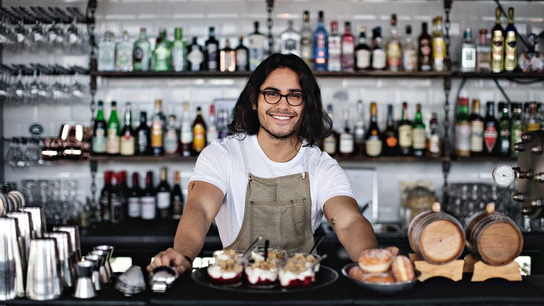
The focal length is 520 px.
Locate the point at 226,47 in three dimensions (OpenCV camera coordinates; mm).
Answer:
(-253, -590, 2873)

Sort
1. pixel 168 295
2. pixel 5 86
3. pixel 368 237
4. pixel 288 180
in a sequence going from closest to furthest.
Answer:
pixel 168 295 → pixel 368 237 → pixel 288 180 → pixel 5 86

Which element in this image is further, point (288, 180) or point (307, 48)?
point (307, 48)

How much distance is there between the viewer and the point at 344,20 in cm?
303

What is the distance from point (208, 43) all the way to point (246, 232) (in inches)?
59.0

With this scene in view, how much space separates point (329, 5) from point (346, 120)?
699 millimetres

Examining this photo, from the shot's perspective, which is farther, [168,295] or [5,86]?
[5,86]

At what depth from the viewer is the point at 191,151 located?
2.91m

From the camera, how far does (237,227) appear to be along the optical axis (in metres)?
1.77

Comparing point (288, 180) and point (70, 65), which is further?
point (70, 65)

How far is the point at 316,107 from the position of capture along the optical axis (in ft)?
6.29

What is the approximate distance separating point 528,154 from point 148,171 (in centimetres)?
206

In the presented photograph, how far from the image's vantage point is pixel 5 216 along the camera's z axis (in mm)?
1243

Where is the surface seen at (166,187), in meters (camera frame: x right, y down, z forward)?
(-0.61, 0.20, 3.02)

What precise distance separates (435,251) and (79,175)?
242 centimetres

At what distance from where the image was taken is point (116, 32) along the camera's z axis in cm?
307

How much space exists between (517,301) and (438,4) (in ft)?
7.45

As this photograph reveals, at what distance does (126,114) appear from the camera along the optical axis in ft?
9.66

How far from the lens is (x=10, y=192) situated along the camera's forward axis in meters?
1.59

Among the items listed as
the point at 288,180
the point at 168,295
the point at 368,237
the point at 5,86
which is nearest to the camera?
the point at 168,295

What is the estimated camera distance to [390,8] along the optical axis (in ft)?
9.97

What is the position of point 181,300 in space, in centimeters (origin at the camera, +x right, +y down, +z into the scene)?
(-19, 32, 110)

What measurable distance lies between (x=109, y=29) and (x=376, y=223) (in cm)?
194
